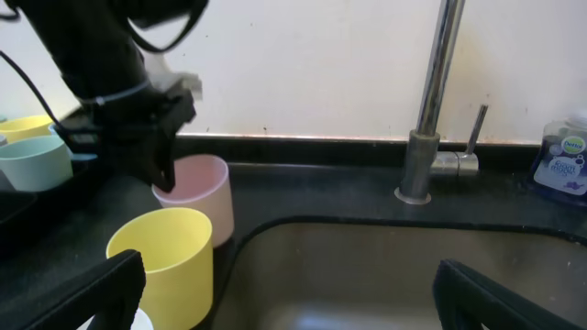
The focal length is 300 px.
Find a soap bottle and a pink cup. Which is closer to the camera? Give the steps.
Soap bottle: at (564, 170), depth ≈ 40.1 cm
Pink cup: at (199, 198), depth ≈ 28.3 cm
Compare the depths: 28.3 < 40.1
Answer: pink cup
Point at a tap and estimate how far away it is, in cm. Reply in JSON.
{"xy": [431, 119], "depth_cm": 36.3}
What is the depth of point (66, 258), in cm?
32.1
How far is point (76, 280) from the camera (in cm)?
7.7
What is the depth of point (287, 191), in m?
0.43
